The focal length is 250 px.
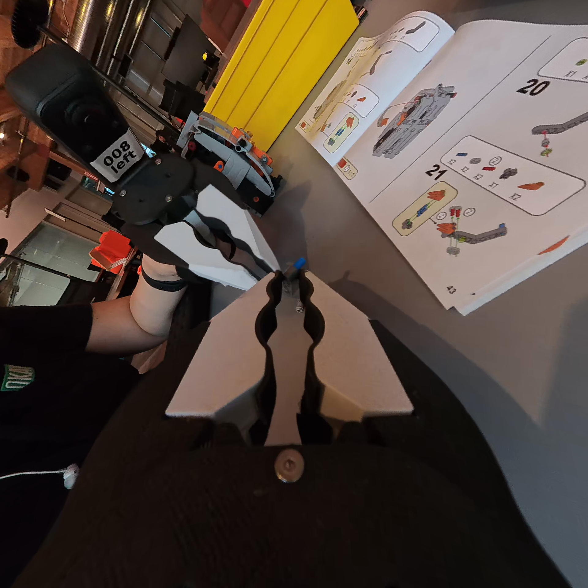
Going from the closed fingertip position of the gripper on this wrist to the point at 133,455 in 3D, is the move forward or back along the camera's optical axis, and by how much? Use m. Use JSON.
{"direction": "back", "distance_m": 0.098}

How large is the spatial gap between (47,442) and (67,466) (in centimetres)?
3.9

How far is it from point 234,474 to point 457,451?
0.161 ft

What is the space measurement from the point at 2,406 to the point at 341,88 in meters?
0.515

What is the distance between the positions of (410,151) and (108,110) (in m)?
0.201

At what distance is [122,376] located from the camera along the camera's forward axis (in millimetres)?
367

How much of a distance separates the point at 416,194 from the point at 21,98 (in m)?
0.224

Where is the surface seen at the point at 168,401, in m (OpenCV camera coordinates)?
(-0.034, 0.029, 0.067)

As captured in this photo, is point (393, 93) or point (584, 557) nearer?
point (584, 557)

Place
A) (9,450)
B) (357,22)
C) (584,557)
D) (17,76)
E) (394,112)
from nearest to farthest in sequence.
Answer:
(584,557) → (17,76) → (394,112) → (9,450) → (357,22)

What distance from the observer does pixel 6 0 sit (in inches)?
147.60

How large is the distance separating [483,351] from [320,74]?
0.440 m

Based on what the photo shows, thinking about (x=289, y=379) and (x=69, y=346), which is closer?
(x=289, y=379)

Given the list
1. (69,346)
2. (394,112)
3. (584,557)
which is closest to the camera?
(584,557)

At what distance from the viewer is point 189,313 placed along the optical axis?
1.076 feet

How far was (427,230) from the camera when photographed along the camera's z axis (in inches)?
5.49

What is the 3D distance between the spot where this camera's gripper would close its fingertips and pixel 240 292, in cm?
15.4

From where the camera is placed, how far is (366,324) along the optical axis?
0.094 metres

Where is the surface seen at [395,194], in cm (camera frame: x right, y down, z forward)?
(6.8, -6.7, 16.6)

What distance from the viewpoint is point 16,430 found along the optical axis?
0.257 m

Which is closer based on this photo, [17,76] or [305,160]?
[17,76]

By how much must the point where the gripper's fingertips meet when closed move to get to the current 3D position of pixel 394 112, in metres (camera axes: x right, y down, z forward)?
(0.079, -0.127, 0.037)

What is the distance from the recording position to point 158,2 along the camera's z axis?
472.8 centimetres

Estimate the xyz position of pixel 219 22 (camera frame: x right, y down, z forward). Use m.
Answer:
(-0.590, -2.157, 1.960)

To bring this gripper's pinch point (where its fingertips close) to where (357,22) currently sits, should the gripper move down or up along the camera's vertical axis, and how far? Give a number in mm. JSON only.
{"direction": "up", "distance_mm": 355}

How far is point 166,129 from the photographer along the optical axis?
339.7 centimetres

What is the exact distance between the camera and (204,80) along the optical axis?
432.8cm
